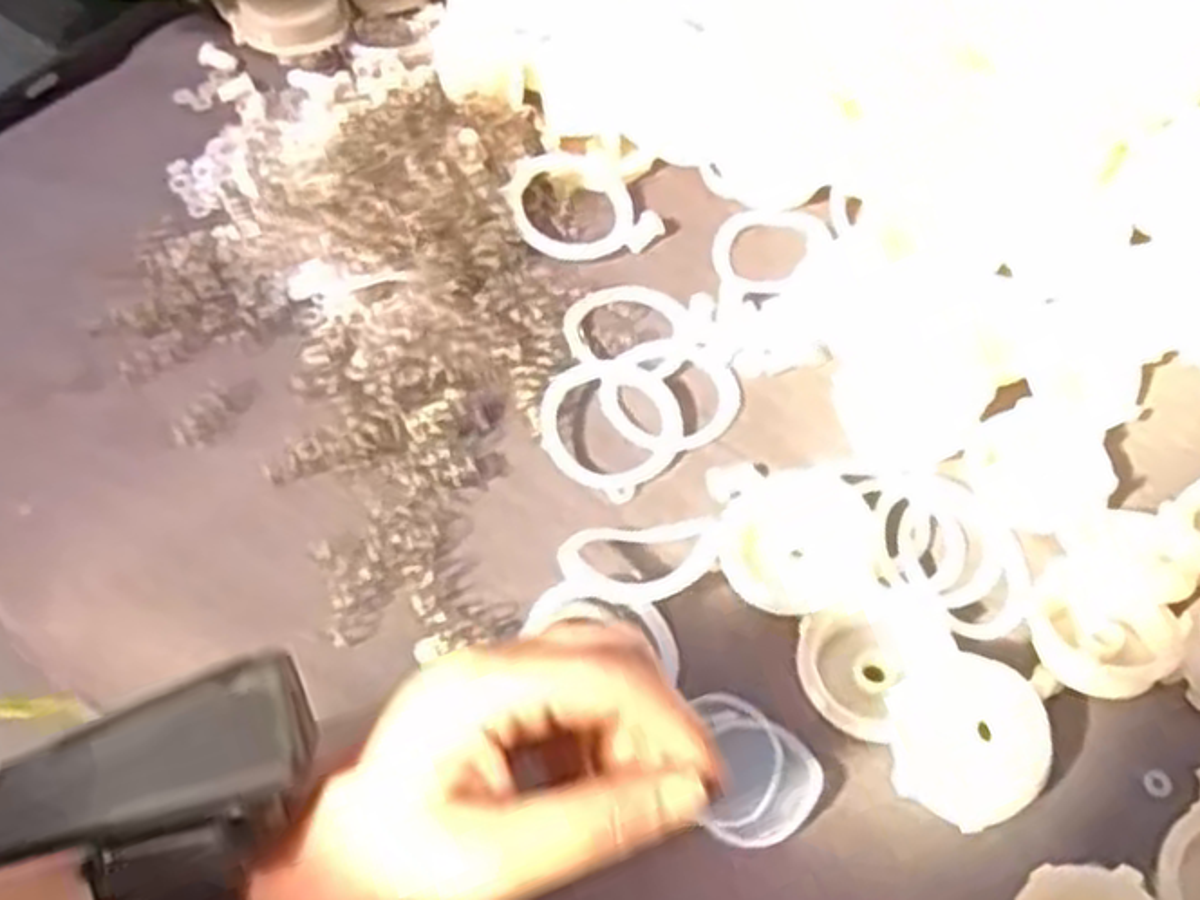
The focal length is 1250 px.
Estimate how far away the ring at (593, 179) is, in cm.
54.1
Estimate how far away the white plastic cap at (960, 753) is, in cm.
40.8
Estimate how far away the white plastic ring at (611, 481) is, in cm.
48.0
